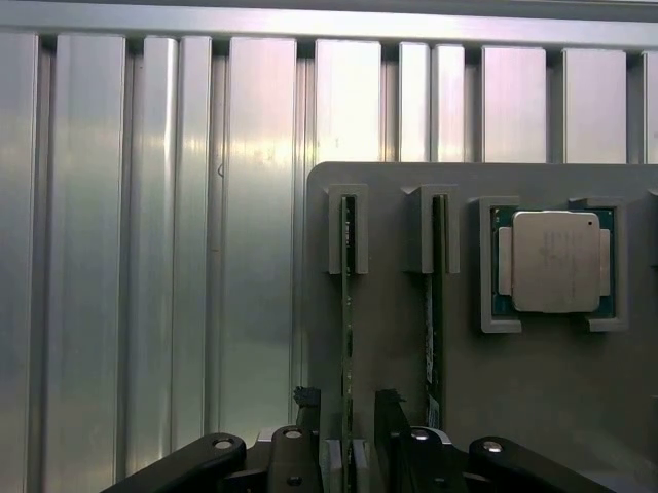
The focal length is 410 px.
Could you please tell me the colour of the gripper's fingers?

Black

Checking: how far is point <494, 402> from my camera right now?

7.1 inches

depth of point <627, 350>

7.2 inches

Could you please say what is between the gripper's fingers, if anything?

A thin green circuit board, seen edge-on

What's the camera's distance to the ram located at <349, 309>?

6.7 inches

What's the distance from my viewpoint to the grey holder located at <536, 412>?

7.1 inches

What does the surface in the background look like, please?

Ridged, silvery metal

